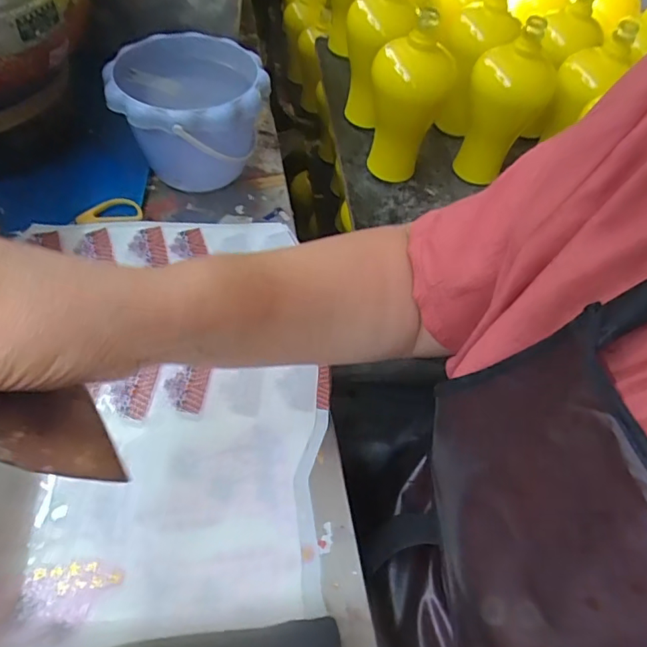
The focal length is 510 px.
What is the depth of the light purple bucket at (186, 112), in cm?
53.8
